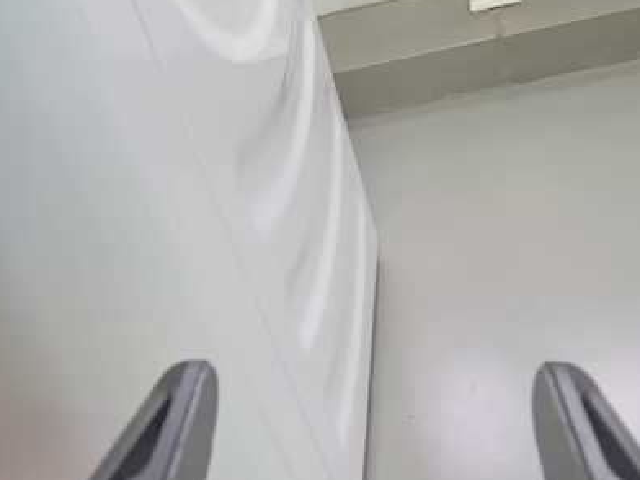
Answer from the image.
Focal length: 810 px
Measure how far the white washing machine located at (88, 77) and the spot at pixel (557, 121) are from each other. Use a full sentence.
The segment joining the white washing machine located at (88, 77) and the spot at pixel (557, 121) has a length of 84.5 cm.

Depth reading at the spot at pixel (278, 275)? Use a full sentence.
The spot at pixel (278, 275) has a depth from the camera of 49.9 cm.

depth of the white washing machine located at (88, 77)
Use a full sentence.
The z-distance from the camera to the white washing machine located at (88, 77) is 32.6 cm.

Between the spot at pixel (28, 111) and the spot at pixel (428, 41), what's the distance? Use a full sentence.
A straight line from the spot at pixel (28, 111) to the spot at pixel (428, 41) would be 93.6 cm long.

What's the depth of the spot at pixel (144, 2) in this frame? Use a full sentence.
Along the camera's viewing axis, the spot at pixel (144, 2) is 37.2 cm out.

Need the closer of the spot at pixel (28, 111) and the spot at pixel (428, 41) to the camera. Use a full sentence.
Comparing how far the spot at pixel (28, 111) and the spot at pixel (428, 41) are from the camera, the nearer is the spot at pixel (28, 111).

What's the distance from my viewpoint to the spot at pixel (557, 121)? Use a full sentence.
Along the camera's viewing axis, the spot at pixel (557, 121) is 106.5 cm out.

